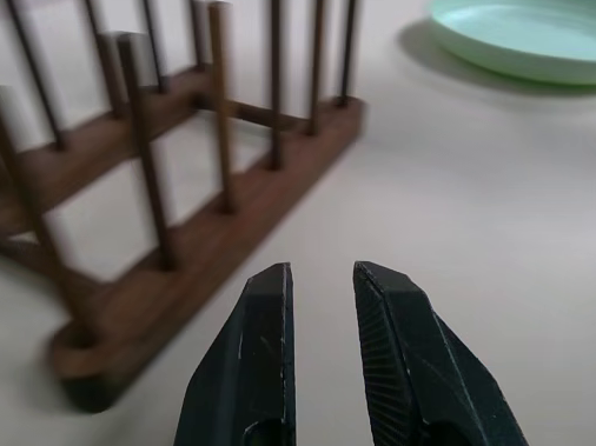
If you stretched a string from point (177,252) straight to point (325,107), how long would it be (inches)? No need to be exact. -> 6 inches
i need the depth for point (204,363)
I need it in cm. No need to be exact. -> 7 centimetres
